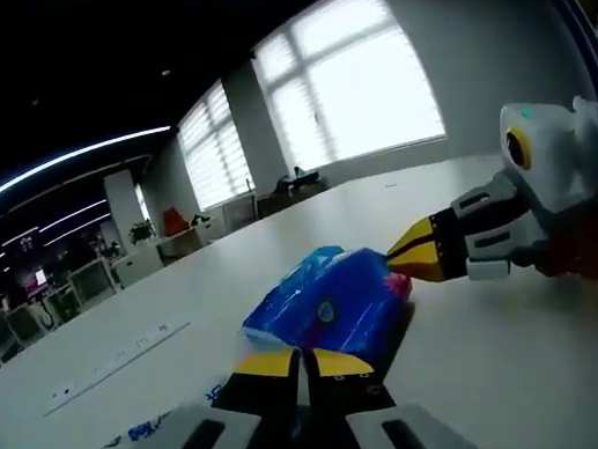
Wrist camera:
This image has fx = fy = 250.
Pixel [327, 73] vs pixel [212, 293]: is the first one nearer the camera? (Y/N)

N

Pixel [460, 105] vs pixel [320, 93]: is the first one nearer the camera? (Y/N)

Y

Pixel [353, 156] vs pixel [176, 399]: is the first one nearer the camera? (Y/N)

N

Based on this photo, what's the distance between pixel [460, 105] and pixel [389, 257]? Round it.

6 feet

